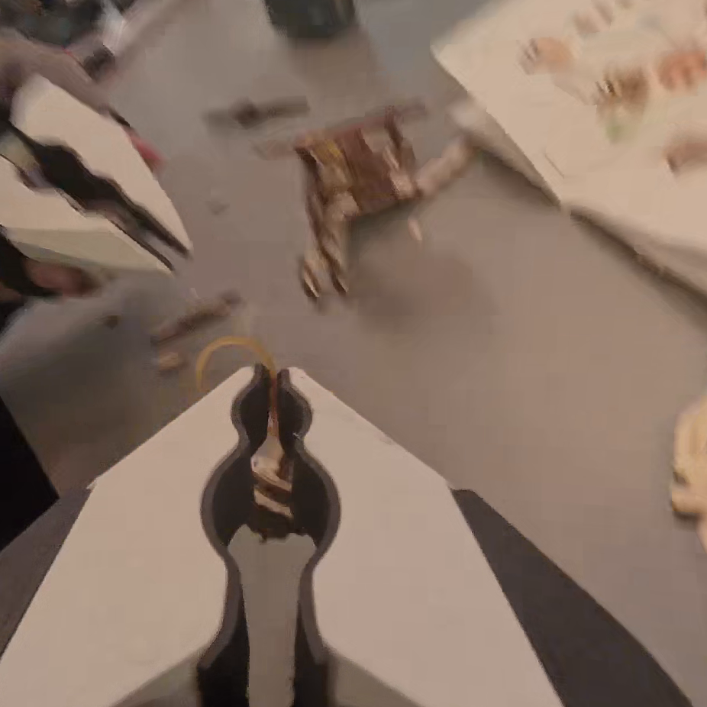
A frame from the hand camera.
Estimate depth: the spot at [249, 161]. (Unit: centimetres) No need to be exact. The camera is 42 cm from the spot at [249, 161].
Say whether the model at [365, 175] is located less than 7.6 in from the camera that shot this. no
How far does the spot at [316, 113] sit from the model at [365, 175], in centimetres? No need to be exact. It comes to 17 cm.
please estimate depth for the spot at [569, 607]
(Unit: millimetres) 77 mm from the camera.
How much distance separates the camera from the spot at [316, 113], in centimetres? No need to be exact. Approximately 41 cm.
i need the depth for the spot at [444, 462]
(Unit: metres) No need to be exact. The depth is 0.19 m.
